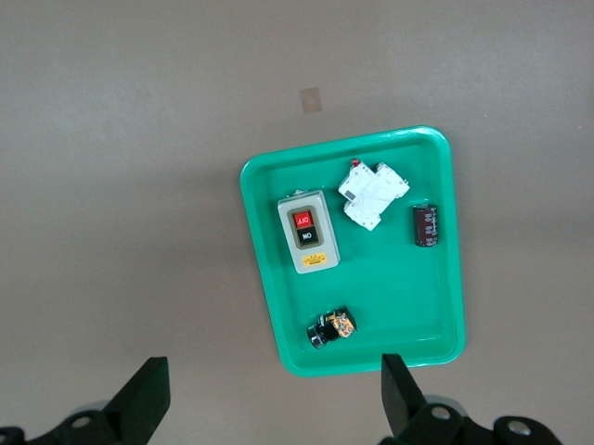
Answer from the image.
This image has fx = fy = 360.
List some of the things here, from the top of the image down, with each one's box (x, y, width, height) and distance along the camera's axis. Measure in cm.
green plastic tray: [240, 126, 225, 250]; 51.0 cm
white circuit breaker: [339, 159, 71, 72]; 43.9 cm
white circuit breaker: [278, 190, 62, 83]; 44.1 cm
black cylindrical capacitor: [413, 204, 25, 43]; 44.8 cm

